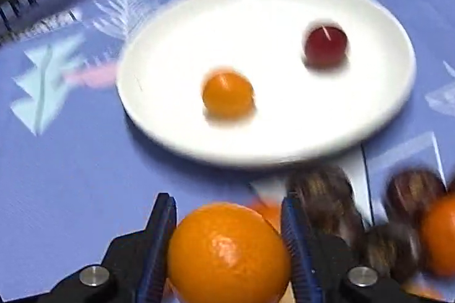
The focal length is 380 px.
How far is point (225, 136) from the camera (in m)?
0.285
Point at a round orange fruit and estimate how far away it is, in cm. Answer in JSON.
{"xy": [454, 233], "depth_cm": 16.9}
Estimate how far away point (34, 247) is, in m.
0.243
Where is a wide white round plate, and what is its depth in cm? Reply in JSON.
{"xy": [251, 26], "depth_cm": 39.1}
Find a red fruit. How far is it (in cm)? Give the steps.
Pixel: (326, 43)
Opposite edges: (325, 25), (325, 68)
Size in the image = 68 - 25 = 43 px
Actual size ~ 3.7 cm
Distance from the camera = focal length * actual size / size in the image = 380 * 3.7 / 43 = 32.7 cm
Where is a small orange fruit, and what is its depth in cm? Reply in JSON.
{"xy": [226, 258], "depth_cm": 8.9}
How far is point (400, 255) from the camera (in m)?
0.175
